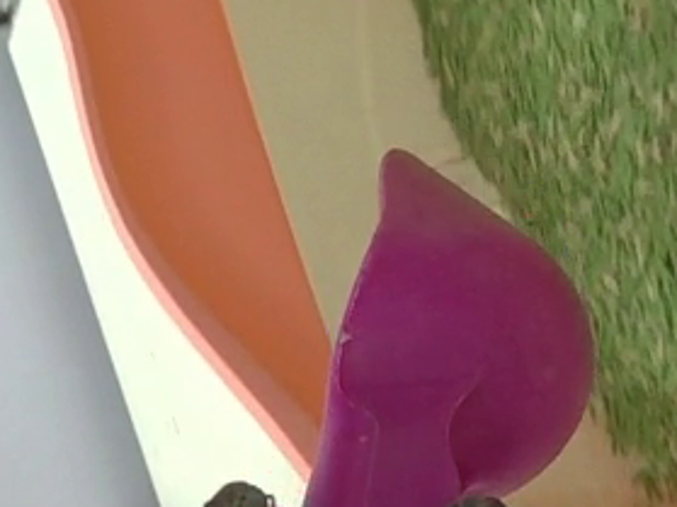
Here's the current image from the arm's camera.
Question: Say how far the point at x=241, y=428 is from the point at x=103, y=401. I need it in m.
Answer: I get 0.321 metres.

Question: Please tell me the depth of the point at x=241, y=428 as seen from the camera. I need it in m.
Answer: The camera is 0.681 metres from the point at x=241, y=428.

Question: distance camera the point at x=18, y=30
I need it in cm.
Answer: 92.9 centimetres, roughly.

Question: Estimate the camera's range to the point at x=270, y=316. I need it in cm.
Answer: Close to 34.0 centimetres.

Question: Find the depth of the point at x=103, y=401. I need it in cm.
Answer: Roughly 96.3 centimetres from the viewpoint.

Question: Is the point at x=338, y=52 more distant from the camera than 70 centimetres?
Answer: No

